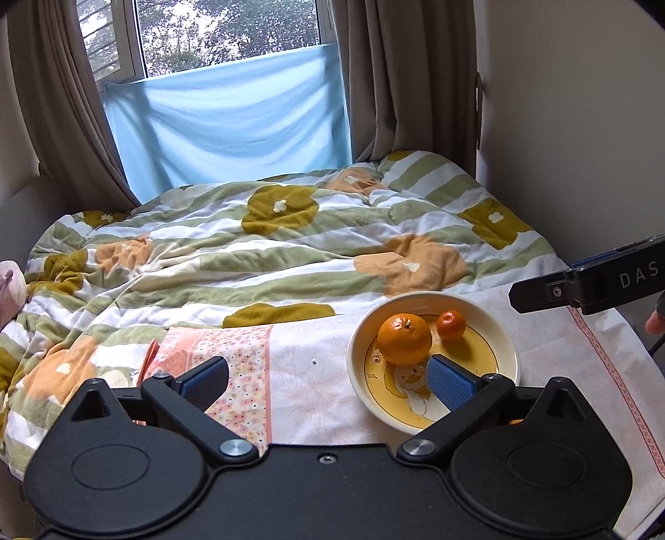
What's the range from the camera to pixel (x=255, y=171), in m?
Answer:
approximately 1.440 m
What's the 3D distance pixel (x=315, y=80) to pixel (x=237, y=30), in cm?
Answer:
approximately 47.3 cm
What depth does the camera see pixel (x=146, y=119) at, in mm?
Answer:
approximately 1170 mm
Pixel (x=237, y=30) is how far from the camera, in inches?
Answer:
approximately 40.2 in
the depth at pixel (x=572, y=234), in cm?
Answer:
approximately 81.5 cm
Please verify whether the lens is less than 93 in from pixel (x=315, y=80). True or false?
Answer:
true
